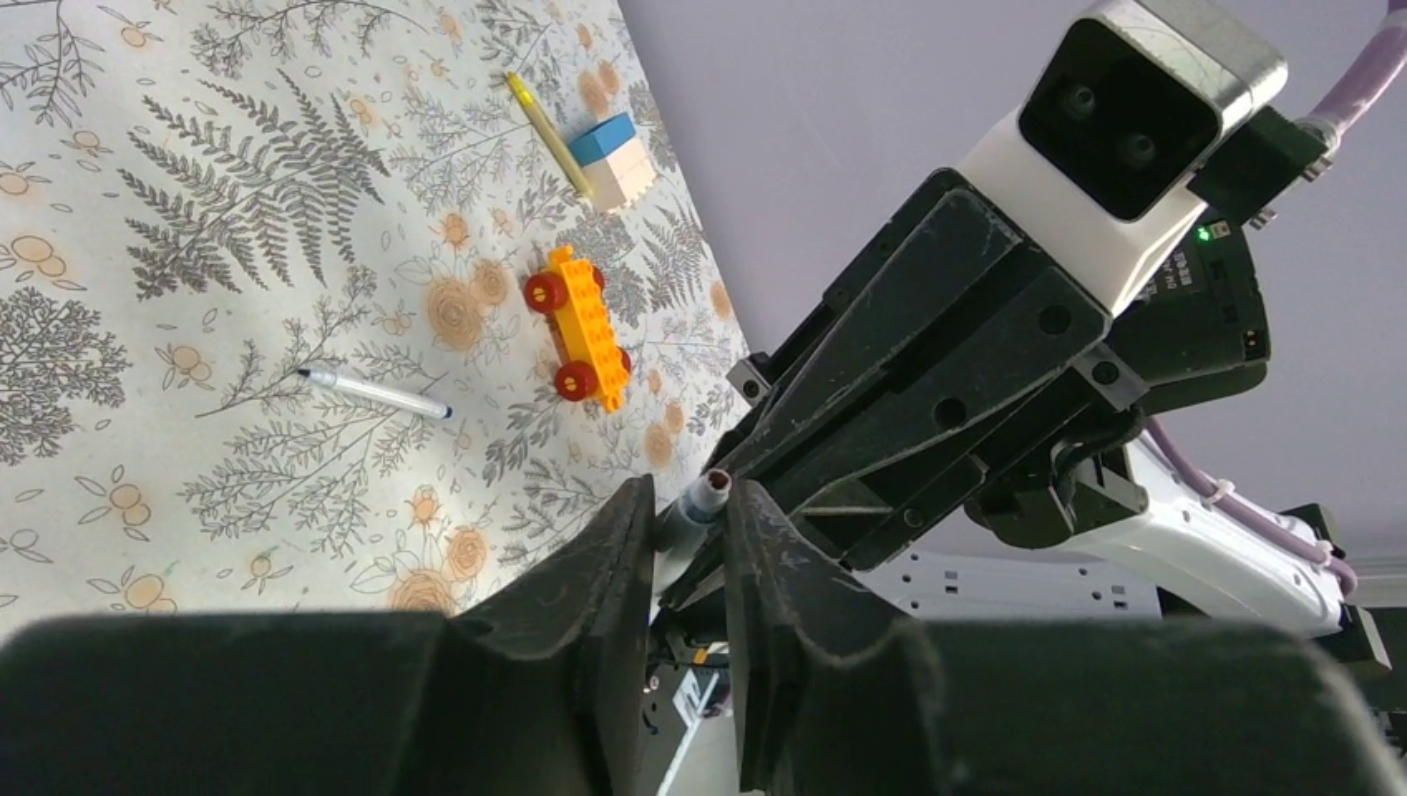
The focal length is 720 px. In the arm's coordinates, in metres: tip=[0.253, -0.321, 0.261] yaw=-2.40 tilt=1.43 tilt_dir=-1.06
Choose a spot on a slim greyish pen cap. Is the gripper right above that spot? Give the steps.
Slim greyish pen cap: at (707, 493)
Going straight down, the gripper lands at: (129, 595)
Offset right in the picture ≈ -0.017 m, after correcting for the viewing angle (in raw pixels, the point is right of the landing spot)
Offset up in the picture ≈ -0.006 m, after correcting for the viewing angle (in raw pixels, the point is above the landing spot)
Picture right, in the arm's axes = (cos(yaw), sin(yaw)) = (cos(-2.40), sin(-2.40)) = (-0.737, -0.675)
Picture up, in the arm's axes = (-sin(yaw), cos(yaw)) = (0.675, -0.737)
Move = offset right × picture right + offset up × picture up = -0.017 × (-0.737, -0.675) + (-0.006) × (0.675, -0.737) = (0.008, 0.016) m
Target = tip + move = (0.253, -0.321) + (0.008, 0.016) = (0.261, -0.305) m
Length of the move = √(0.008² + 0.016²) = 0.018 m
Lined up (within 0.02 m)? 0.018 < 0.02, so yes
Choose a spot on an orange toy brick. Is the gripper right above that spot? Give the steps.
Orange toy brick: at (576, 325)
Going straight down, the gripper lands at: (129, 595)
Offset right in the picture ≈ 0.198 m
Offset up in the picture ≈ 0.210 m
Picture right, in the arm's axes = (cos(yaw), sin(yaw)) = (cos(-2.40), sin(-2.40)) = (-0.737, -0.675)
Picture up, in the arm's axes = (-sin(yaw), cos(yaw)) = (0.675, -0.737)
Move = offset right × picture right + offset up × picture up = 0.198 × (-0.737, -0.675) + 0.210 × (0.675, -0.737) = (-0.004, -0.288) m
Target = tip + move = (0.253, -0.321) + (-0.004, -0.288) = (0.249, -0.609) m
Length of the move = √((-0.004)² + (-0.288)²) = 0.288 m
Lined up (within 0.02 m)? 0.288 ≥ 0.02, so no
